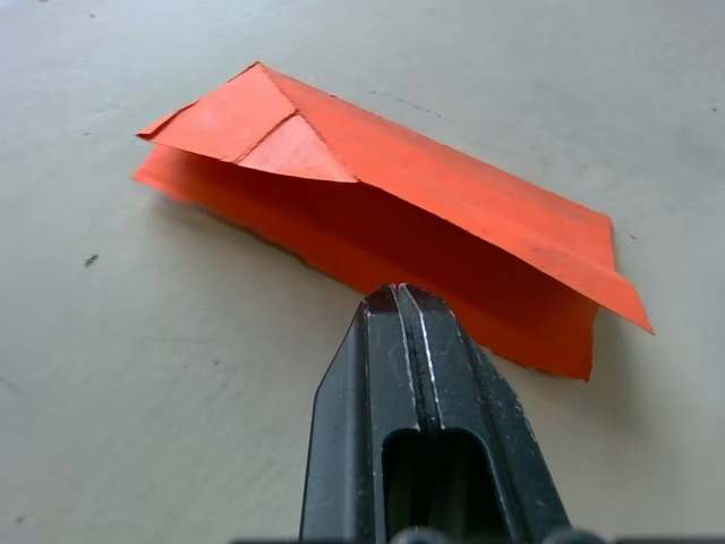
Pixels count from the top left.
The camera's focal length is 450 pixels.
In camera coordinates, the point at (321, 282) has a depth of 115 millimeters.
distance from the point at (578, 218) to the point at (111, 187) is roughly 145 millimeters
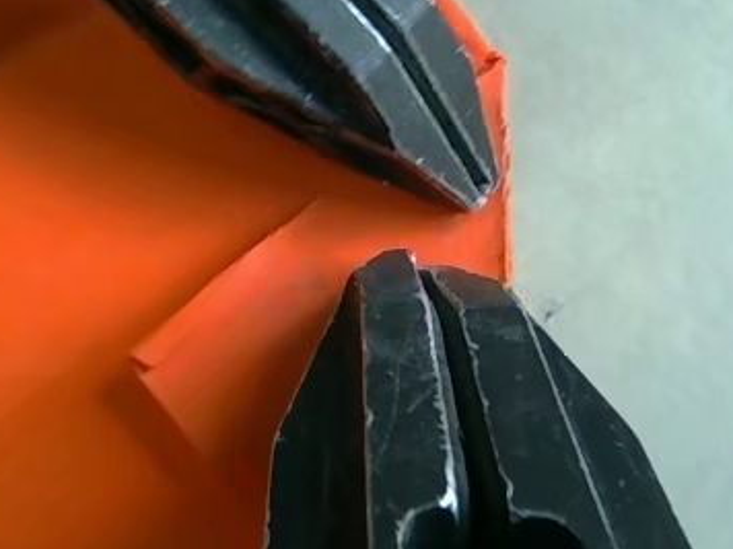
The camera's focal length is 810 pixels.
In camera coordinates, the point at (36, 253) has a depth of 105 millimeters.
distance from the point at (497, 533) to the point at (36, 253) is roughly 72 millimeters
